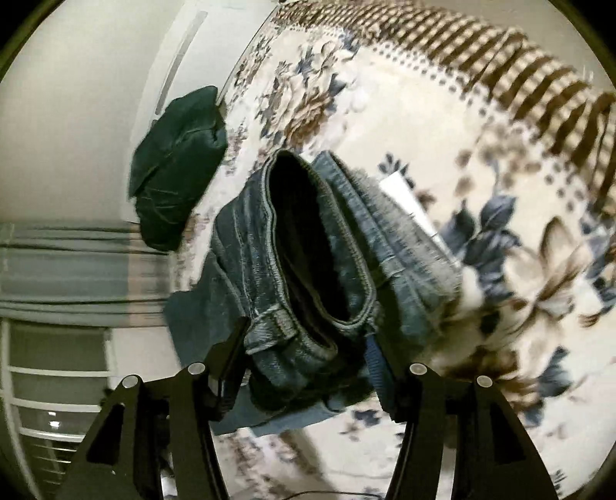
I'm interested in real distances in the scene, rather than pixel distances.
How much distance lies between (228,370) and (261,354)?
0.020m

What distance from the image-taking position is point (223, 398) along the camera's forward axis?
6.4 centimetres

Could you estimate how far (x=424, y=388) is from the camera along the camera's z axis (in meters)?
0.055

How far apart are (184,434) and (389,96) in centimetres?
19.2

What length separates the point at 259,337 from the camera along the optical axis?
86 millimetres

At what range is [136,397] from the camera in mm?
45

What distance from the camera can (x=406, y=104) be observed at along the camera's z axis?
0.114 meters

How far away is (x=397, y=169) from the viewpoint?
125 millimetres

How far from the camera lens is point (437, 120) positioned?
0.327 feet

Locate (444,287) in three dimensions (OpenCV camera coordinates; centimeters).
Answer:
(6.7, 1.3, 10.0)

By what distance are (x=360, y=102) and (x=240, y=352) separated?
0.582ft

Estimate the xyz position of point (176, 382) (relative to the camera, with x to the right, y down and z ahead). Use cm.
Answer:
(-4.0, 3.8, 5.8)

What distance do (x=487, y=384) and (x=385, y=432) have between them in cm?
11.3

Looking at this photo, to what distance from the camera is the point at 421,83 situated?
10.3 cm

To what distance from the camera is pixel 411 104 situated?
0.111 m

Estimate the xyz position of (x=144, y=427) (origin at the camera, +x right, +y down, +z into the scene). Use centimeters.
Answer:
(-4.3, 4.5, 4.0)

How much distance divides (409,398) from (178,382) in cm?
7.2
